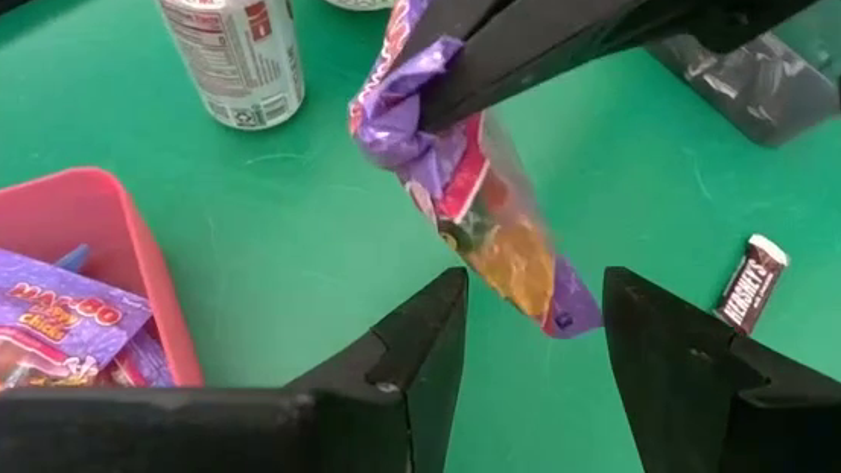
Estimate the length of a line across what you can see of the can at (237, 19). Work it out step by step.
Real size ≈ 6.1 cm
Edge pixels: (172, 34), (291, 7)
Size in pixels = √((291 − 172)² + (34 − 7)²) = 122 px
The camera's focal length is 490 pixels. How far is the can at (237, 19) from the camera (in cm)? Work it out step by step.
Depth = focal length × real size ÷ size in pixels = 490 × 6.1 ÷ 122 = 24.5 cm
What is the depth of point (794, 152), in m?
0.42
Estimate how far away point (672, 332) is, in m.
0.07
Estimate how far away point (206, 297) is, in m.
0.28
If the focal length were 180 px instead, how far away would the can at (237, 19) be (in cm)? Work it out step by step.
Depth = focal length × real size ÷ size in pixels = 180 × 6.1 ÷ 122 = 9.0 cm
